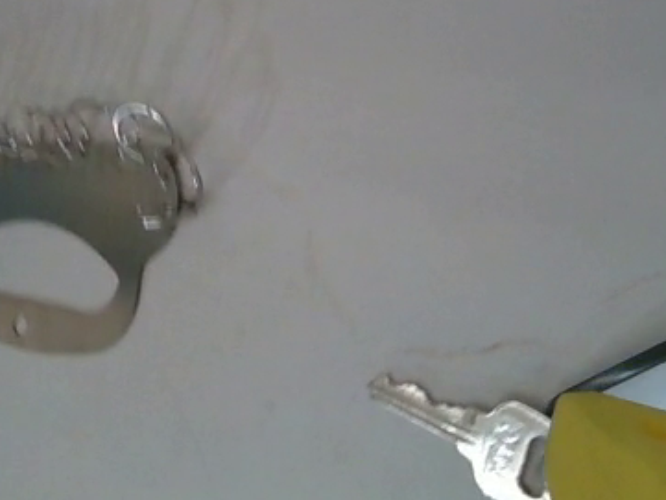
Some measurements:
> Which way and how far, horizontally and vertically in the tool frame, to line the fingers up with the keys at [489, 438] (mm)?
60 right, then 72 down
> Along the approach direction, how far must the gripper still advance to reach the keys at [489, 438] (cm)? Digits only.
6.4
